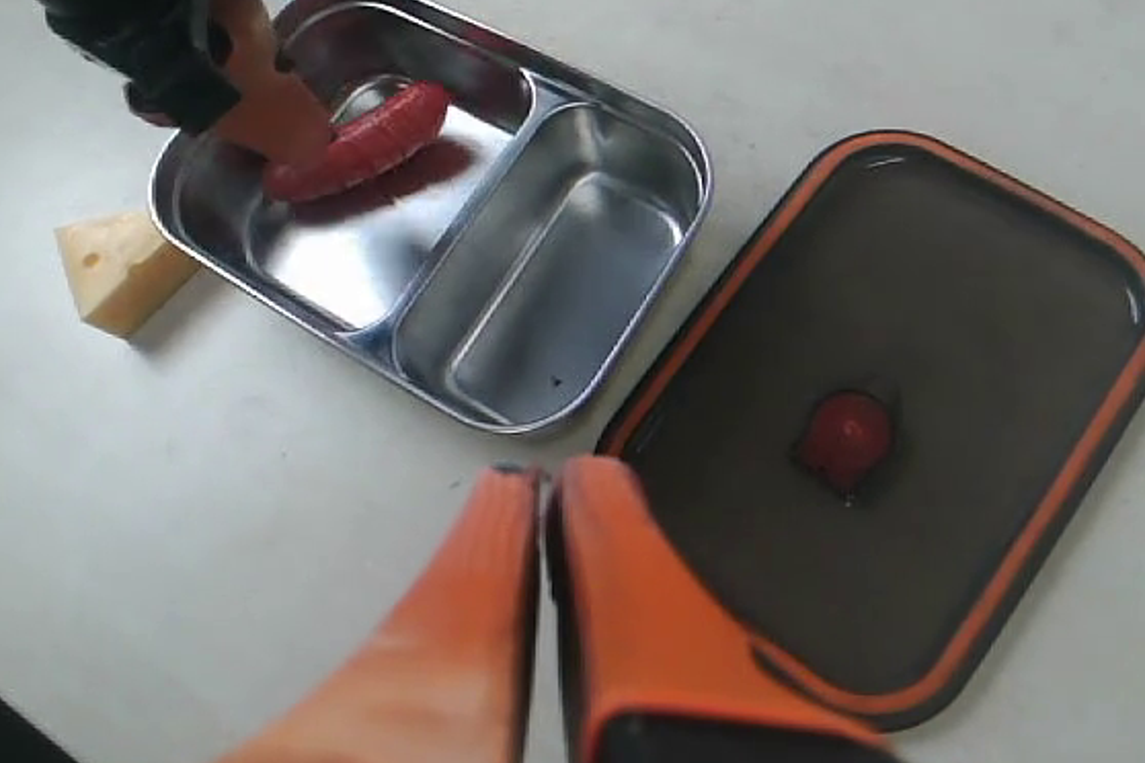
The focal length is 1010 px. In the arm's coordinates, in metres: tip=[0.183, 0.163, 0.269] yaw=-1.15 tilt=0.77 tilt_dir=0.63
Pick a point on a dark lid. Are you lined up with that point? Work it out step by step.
Dark lid: pixel (866, 442)
Spot straight below the gripper: (684, 637)
Offset right in the picture ≈ 0.071 m
Offset up in the picture ≈ 0.069 m
Picture right, in the arm's axes = (cos(yaw), sin(yaw)) = (cos(-1.15), sin(-1.15)) = (0.408, -0.913)
Picture up, in the arm's axes = (-sin(yaw), cos(yaw)) = (0.913, 0.408)
Move = offset right × picture right + offset up × picture up = 0.071 × (0.408, -0.913) + 0.069 × (0.913, 0.408) = (0.092, -0.037) m
Goal = tip + move = (0.183, 0.163) + (0.092, -0.037) = (0.275, 0.126) m
Length of the move = √(0.092² + (-0.037)²) = 0.099 m
Lined up (within 0.02 m)? 0.099 ≥ 0.02, so no
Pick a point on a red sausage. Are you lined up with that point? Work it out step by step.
Red sausage: pixel (397, 130)
Spot straight below the gripper: (684, 637)
Offset right in the picture ≈ -0.121 m
Offset up in the picture ≈ 0.215 m
Picture right, in the arm's axes = (cos(yaw), sin(yaw)) = (cos(-1.15), sin(-1.15)) = (0.408, -0.913)
Picture up, in the arm's axes = (-sin(yaw), cos(yaw)) = (0.913, 0.408)
Move = offset right × picture right + offset up × picture up = -0.121 × (0.408, -0.913) + 0.215 × (0.913, 0.408) = (0.147, 0.198) m
Goal = tip + move = (0.183, 0.163) + (0.147, 0.198) = (0.330, 0.361) m
Length of the move = √(0.147² + 0.198²) = 0.247 m
Lined up (within 0.02 m)? 0.247 ≥ 0.02, so no
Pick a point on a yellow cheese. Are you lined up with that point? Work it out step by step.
Yellow cheese: pixel (122, 267)
Spot straight below the gripper: (684, 637)
Offset right in the picture ≈ -0.242 m
Offset up in the picture ≈ 0.153 m
Picture right, in the arm's axes = (cos(yaw), sin(yaw)) = (cos(-1.15), sin(-1.15)) = (0.408, -0.913)
Picture up, in the arm's axes = (-sin(yaw), cos(yaw)) = (0.913, 0.408)
Move = offset right × picture right + offset up × picture up = -0.242 × (0.408, -0.913) + 0.153 × (0.913, 0.408) = (0.041, 0.283) m
Goal = tip + move = (0.183, 0.163) + (0.041, 0.283) = (0.224, 0.446) m
Length of the move = √(0.041² + 0.283²) = 0.286 m
Lined up (within 0.02 m)? 0.286 ≥ 0.02, so no
